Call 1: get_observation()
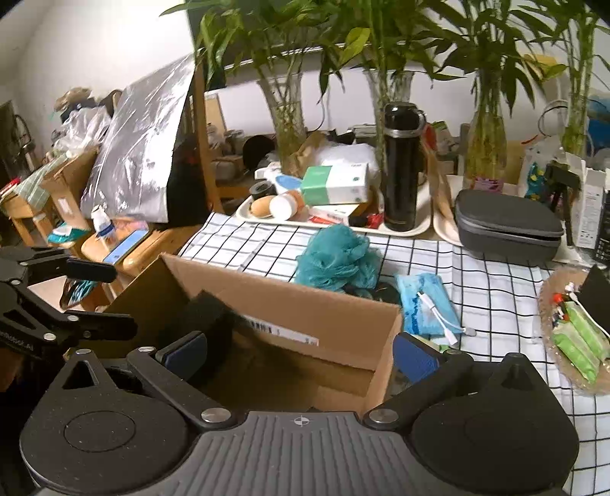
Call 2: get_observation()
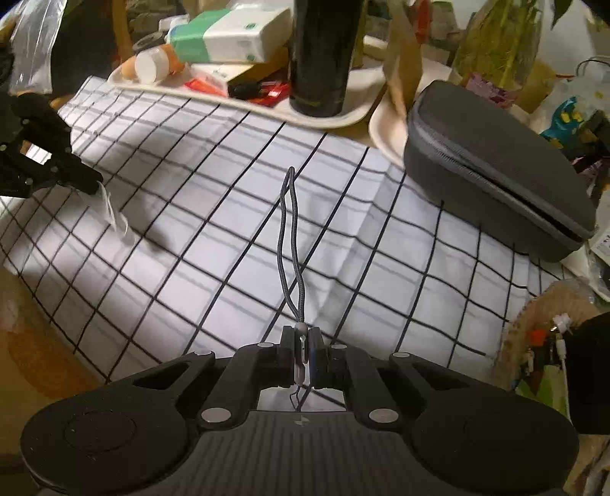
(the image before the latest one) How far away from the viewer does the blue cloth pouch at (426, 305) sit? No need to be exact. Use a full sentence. The blue cloth pouch at (426, 305) appears at a camera distance of 35 cm.
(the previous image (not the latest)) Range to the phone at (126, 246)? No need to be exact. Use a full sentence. The distance from the camera to the phone at (126, 246) is 70 cm.
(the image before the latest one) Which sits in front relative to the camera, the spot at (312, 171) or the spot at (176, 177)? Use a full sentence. When the spot at (312, 171) and the spot at (176, 177) are compared by distance to the camera, the closer is the spot at (312, 171).
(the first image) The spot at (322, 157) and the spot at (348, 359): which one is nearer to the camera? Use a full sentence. Of the spot at (322, 157) and the spot at (348, 359), the camera is closer to the spot at (348, 359).
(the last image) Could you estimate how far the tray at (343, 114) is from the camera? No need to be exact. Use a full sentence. Seen from the camera, the tray at (343, 114) lies at a depth of 29 cm.
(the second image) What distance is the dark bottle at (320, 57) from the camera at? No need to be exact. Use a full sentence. The camera sees the dark bottle at (320, 57) at a depth of 22 cm.
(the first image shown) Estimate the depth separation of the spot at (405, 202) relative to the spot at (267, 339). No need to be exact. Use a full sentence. From the viewpoint, the spot at (405, 202) is farther than the spot at (267, 339) by approximately 21 cm.
